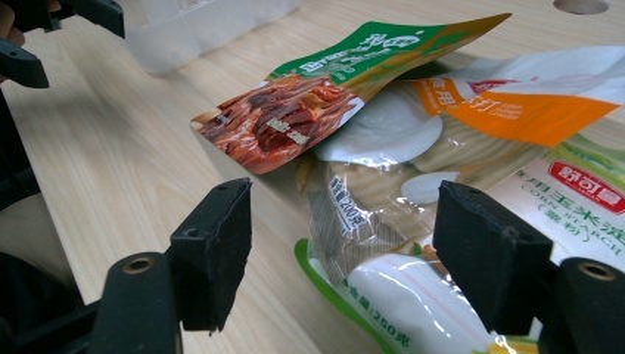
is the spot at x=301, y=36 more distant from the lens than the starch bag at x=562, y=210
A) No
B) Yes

B)

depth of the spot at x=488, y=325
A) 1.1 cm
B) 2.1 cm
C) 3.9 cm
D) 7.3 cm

D)

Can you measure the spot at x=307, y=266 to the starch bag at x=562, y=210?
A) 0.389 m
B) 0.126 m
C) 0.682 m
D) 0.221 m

B)

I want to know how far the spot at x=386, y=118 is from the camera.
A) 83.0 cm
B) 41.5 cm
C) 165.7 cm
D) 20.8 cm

D)

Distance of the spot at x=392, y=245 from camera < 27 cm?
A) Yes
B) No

A)

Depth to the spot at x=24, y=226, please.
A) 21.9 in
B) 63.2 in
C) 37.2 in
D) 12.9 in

D)

